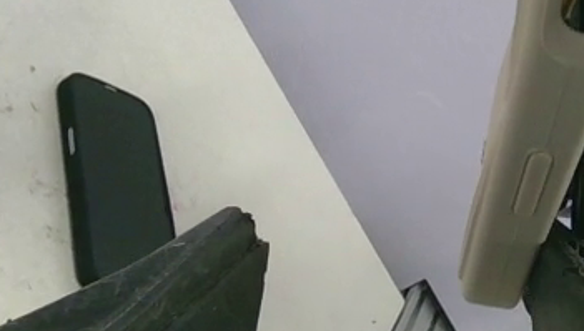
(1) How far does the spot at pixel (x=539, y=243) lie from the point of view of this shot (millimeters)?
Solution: Looks like 121 millimeters.
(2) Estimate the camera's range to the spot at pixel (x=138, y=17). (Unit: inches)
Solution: I'd estimate 23.7 inches.
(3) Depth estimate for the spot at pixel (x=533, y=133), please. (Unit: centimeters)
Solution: Its depth is about 10.4 centimeters.
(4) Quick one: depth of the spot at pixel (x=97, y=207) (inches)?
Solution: I'd estimate 17.7 inches.
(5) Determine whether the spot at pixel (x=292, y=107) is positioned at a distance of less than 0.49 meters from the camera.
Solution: No
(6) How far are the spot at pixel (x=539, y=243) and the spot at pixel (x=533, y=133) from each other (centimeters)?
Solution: roughly 2.6 centimeters
